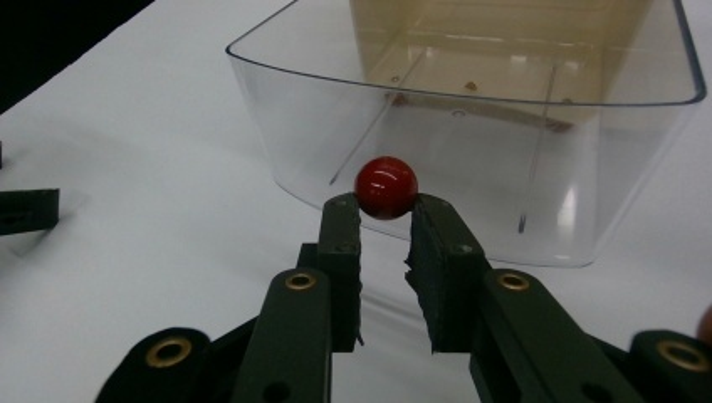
lens-to-red knob at (387, 187) distance (mm) = 103
distance between point (706, 151) and the red knob at (387, 187) (mm) = 176
distant one of point (706, 151), point (425, 78) = point (425, 78)
point (257, 180) z-depth (mm) = 221
camera range gap point (57, 338) over point (415, 321) (mm) = 27
point (571, 281) or point (439, 235) in front = point (439, 235)
